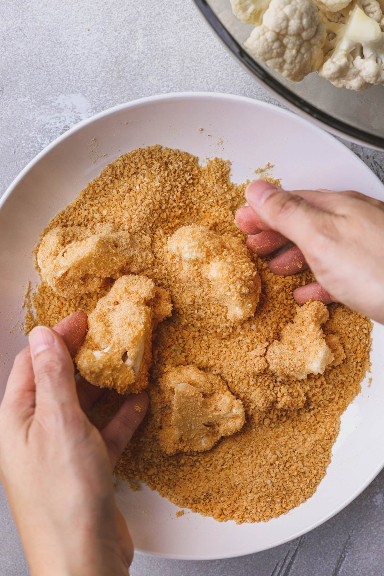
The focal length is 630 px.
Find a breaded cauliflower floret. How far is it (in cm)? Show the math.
Location: (123, 335)
Edge pixels: (102, 387), (146, 277)
Span in the image = sqrt((146 - 102)^2 + (387 - 277)^2) = 118 px
Physical span ≈ 6.8 cm
Depth = focal length * physical span / span in the image = 630 * 6.8 / 118 = 36.3 cm
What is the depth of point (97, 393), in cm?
39.0
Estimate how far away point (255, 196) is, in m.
0.328
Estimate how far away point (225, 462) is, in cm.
38.9
